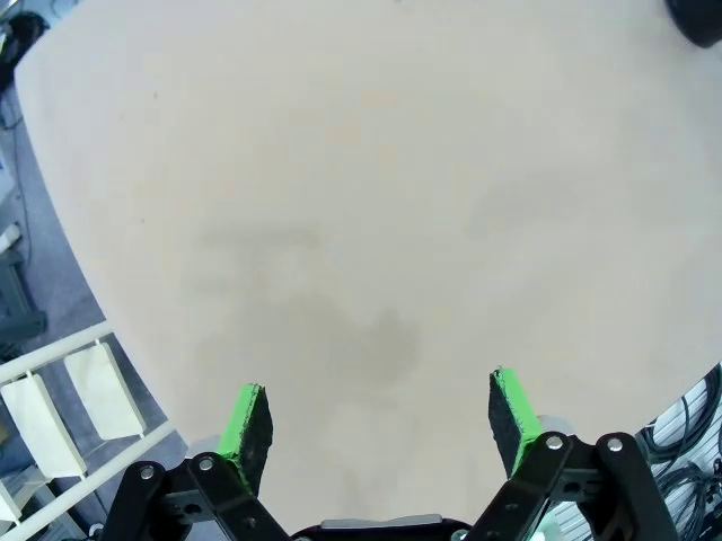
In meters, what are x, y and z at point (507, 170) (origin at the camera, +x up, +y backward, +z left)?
(0.074, -0.267, -0.102)

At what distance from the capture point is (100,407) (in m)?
1.06

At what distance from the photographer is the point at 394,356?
0.943 feet

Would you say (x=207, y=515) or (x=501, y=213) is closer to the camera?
(x=207, y=515)

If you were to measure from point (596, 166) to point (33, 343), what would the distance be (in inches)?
70.85

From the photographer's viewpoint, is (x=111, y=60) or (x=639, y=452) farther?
(x=111, y=60)

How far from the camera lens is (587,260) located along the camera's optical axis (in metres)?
0.28

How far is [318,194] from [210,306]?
112mm

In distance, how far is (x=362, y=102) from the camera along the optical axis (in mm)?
261

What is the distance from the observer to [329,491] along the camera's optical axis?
1.002 ft

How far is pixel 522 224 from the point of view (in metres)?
0.27

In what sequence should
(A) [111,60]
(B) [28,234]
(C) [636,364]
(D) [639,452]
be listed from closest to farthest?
(D) [639,452] → (A) [111,60] → (C) [636,364] → (B) [28,234]

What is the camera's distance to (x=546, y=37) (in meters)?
0.25

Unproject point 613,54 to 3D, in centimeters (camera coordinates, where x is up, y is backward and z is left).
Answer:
(17.9, -25.1, -20.4)

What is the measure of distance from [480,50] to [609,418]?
0.32 metres

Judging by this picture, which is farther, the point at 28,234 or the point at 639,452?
the point at 28,234

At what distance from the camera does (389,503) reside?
1.008ft

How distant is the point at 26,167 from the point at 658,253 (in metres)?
1.76

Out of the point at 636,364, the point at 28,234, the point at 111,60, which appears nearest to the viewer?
the point at 111,60

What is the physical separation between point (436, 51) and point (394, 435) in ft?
0.94

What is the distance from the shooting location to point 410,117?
263 mm

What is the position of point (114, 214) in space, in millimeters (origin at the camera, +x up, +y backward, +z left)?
(47, -273, 189)

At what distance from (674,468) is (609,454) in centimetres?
64.8
